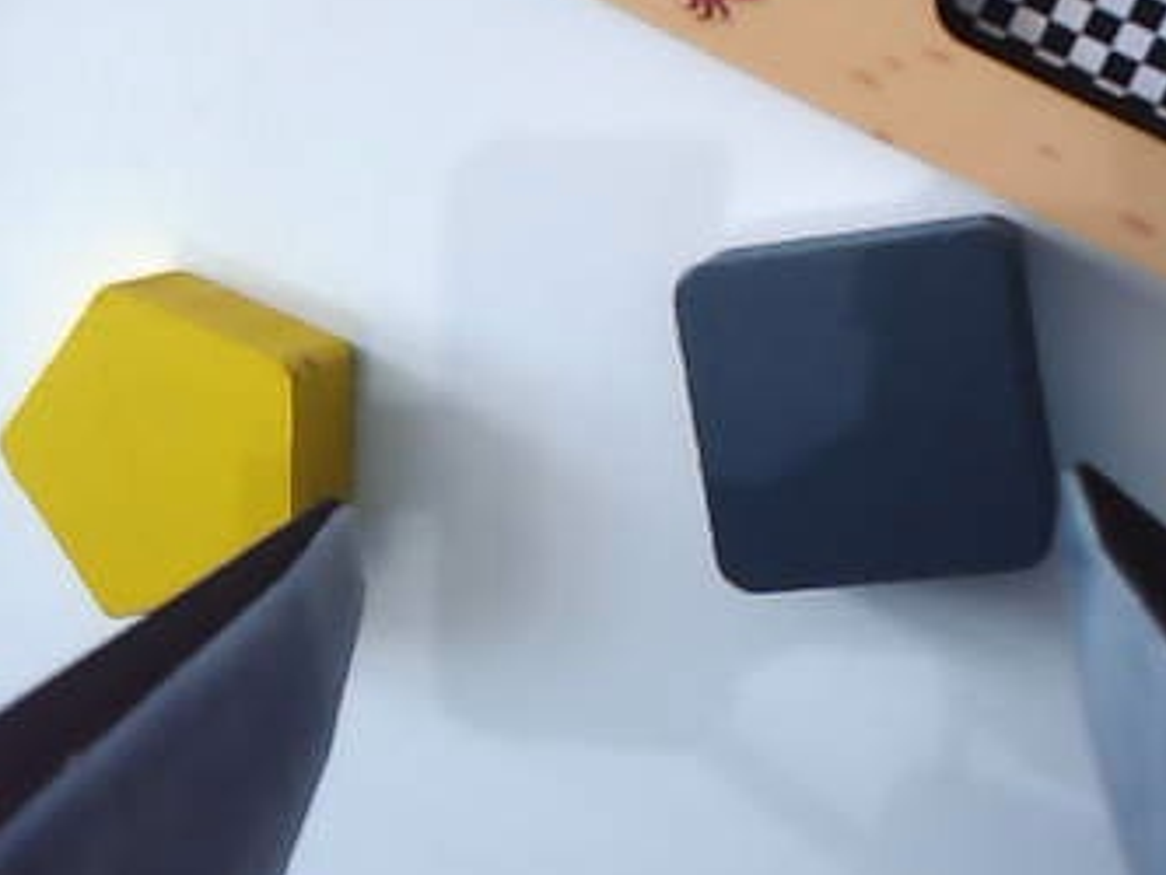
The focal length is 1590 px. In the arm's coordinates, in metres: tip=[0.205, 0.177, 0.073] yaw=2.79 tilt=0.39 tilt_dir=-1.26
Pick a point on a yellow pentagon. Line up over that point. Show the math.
Yellow pentagon: pixel (180, 439)
Going straight down, the gripper lands at: (743, 492)
Gap right in the image ≈ -0.060 m
Gap up in the image ≈ -0.003 m
Image right, in the arm's axes = (cos(yaw), sin(yaw)) = (cos(2.79), sin(2.79)) = (-0.939, 0.344)
Image up, in the arm's axes = (-sin(yaw), cos(yaw)) = (-0.344, -0.939)
Move = gap right × image right + gap up × image up = -0.060 × (-0.939, 0.344) + (-0.003) × (-0.344, -0.939) = (0.057, -0.018) m
New position = tip + move = (0.205, 0.177) + (0.057, -0.018) = (0.262, 0.159) m
Length of the move = √(0.057² + (-0.018)²) = 0.060 m
Lined up before moving (within 0.02 m)? 0.060 ≥ 0.02, so no
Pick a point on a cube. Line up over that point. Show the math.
Cube: pixel (873, 404)
Going straight down, the gripper lands at: (743, 492)
Gap right in the image ≈ 0.011 m
Gap up in the image ≈ 0.010 m
Image right, in the arm's axes = (cos(yaw), sin(yaw)) = (cos(2.79), sin(2.79)) = (-0.939, 0.344)
Image up, in the arm's axes = (-sin(yaw), cos(yaw)) = (-0.344, -0.939)
Move = gap right × image right + gap up × image up = 0.011 × (-0.939, 0.344) + 0.010 × (-0.344, -0.939) = (-0.014, -0.006) m
New position = tip + move = (0.205, 0.177) + (-0.014, -0.006) = (0.191, 0.171) m
Length of the move = √((-0.014)² + (-0.006)²) = 0.015 m
Lined up before moving (within 0.02 m)? 0.015 < 0.02, so yes
